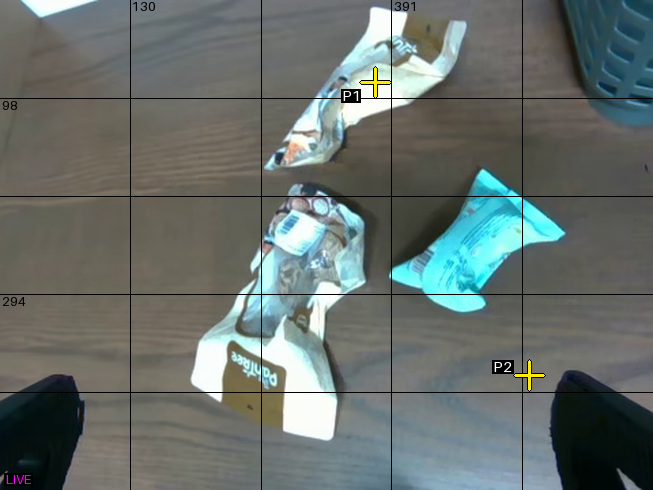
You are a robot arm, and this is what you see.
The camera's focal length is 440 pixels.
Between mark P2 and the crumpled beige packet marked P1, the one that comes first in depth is mark P2.
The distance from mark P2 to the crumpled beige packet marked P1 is 0.294 metres.
